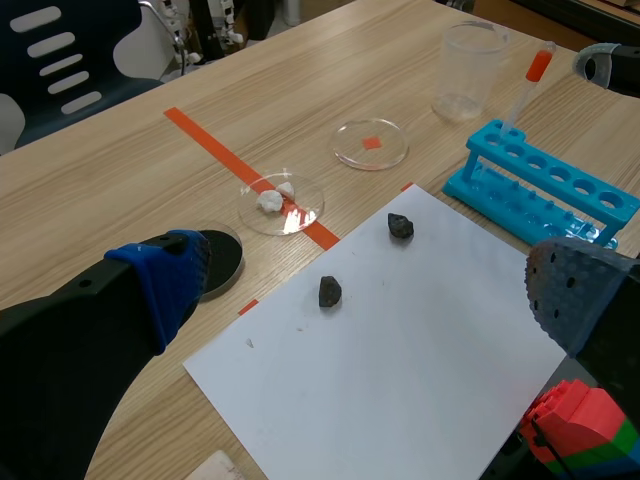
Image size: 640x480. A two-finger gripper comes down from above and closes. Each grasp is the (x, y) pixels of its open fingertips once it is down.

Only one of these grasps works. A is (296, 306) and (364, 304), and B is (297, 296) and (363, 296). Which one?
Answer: B

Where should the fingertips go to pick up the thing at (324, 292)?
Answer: [[307, 294], [353, 294]]

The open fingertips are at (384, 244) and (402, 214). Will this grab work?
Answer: Yes

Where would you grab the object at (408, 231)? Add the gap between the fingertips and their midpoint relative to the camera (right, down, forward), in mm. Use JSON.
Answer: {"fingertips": [[373, 244], [424, 217]], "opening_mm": 64, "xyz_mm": [75, -17, 391]}

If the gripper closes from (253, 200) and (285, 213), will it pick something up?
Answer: Yes

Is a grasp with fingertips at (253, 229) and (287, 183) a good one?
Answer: No

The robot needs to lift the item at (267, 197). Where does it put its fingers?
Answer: [[249, 190], [295, 220]]

